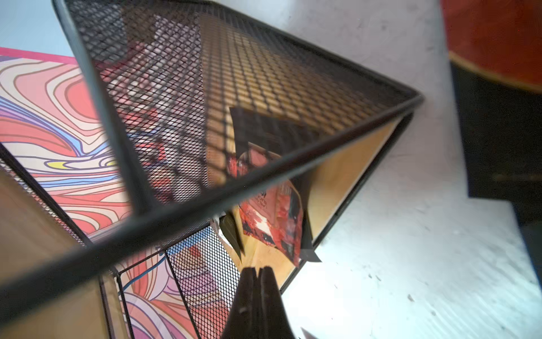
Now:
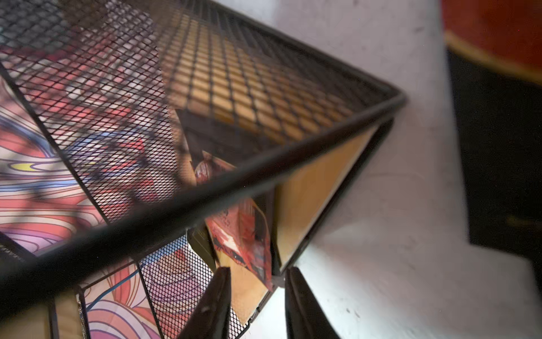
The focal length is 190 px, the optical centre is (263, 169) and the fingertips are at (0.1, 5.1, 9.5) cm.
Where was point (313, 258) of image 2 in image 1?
[339, 233]
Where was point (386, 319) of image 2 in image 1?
[404, 276]
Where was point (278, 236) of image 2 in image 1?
[309, 213]
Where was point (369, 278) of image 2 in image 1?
[389, 243]
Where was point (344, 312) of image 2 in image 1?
[367, 278]
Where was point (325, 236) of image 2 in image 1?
[352, 211]
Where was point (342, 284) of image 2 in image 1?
[365, 252]
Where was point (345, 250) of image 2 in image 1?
[369, 221]
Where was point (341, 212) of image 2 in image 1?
[367, 188]
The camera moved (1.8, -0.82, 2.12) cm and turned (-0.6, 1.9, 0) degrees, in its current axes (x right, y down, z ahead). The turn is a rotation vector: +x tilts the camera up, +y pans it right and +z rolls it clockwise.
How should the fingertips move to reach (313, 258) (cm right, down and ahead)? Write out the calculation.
Match in image 1: (339, 233)
Lens distortion: small
Without the rotation = (339, 233) rotated by (0.6, -1.9, 0) degrees = (332, 230)
Disparity in y = 230 - 258 = -28 px
Pixels from centre = 230 - 169 = 61 px
Depth = (focal length * move down - pixels from centre * move ahead) / disparity = (190 * (-0.82) - 61 * 2.12) / (-28) = (-155.8 - 129.32) / (-28) = -285.12 / (-28) = 10.2 cm
Right of the camera: about 2.7 cm
Down from the camera: about 4.5 cm
From the fingertips = (right, down, depth) - fingertips = (2.7, 4.5, 10.2) - (0.1, 5.1, 9.5) = (2.6, -0.6, 0.7) cm
Would closing now pinch that exact spot? maybe
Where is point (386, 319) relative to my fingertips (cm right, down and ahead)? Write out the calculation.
Match in image 1: (404, 276)
Lens distortion: small
Without the rotation = (404, 276) rotated by (0.6, -1.9, 0) degrees = (394, 271)
Disparity in y = 271 - 319 = -48 px
Pixels from centre = 271 - 169 = 102 px
Depth = (focal length * move down - pixels from centre * move ahead) / disparity = (190 * (-0.82) - 102 * 2.12) / (-48) = (-155.8 - 216.24) / (-48) = -372.04 / (-48) = 7.8 cm
Right of the camera: about 5.1 cm
Down from the camera: about 5.7 cm
From the fingertips = (right, down, depth) - fingertips = (5.1, 5.7, 7.8) - (0.1, 5.1, 9.5) = (5.0, 0.6, -1.7) cm
Would closing now pinch that exact spot? no
